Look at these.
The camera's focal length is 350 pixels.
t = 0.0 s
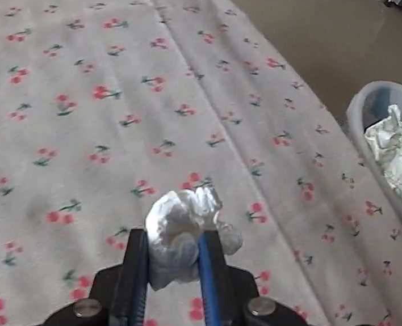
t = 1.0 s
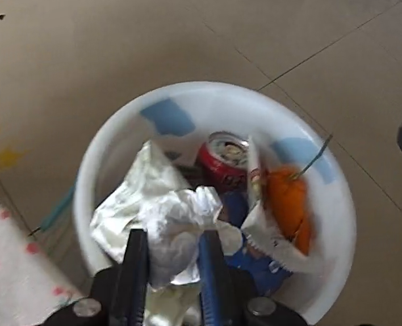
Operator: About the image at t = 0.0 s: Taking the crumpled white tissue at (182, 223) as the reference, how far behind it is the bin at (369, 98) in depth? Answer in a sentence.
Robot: The gap is 23.1 centimetres.
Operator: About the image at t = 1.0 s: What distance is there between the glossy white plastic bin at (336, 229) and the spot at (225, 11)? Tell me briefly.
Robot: Roughly 78.5 centimetres in a straight line.
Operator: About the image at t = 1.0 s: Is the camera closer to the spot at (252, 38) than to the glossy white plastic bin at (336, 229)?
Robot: no
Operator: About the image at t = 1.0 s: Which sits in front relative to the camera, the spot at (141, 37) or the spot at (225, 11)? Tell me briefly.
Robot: Closer: the spot at (141, 37)
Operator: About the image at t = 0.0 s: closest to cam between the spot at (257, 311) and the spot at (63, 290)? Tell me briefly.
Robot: The spot at (257, 311).
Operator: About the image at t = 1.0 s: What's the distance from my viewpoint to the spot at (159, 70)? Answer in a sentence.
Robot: The camera is 68.3 centimetres from the spot at (159, 70).
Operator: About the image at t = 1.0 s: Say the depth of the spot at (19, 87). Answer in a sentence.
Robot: The depth is 56.7 centimetres.
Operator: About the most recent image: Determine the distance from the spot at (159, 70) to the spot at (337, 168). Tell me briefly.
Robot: Straight line: 51.2 centimetres.
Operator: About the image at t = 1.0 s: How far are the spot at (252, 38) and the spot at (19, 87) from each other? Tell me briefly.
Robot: Around 56.7 centimetres.
